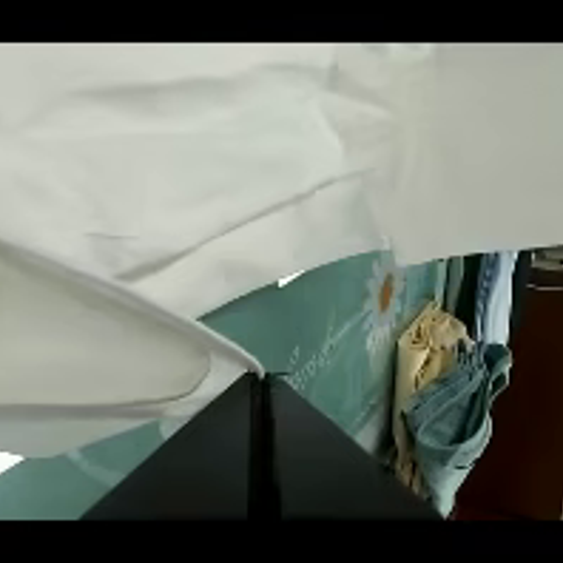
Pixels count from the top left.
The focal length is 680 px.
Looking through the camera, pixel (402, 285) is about 70.2 centimeters away.
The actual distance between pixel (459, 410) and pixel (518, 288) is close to 33.4 centimeters.
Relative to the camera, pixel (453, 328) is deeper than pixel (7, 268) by 56.9 centimeters.
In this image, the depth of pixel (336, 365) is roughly 58.0 centimeters.
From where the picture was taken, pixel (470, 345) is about 83.0 centimeters away.
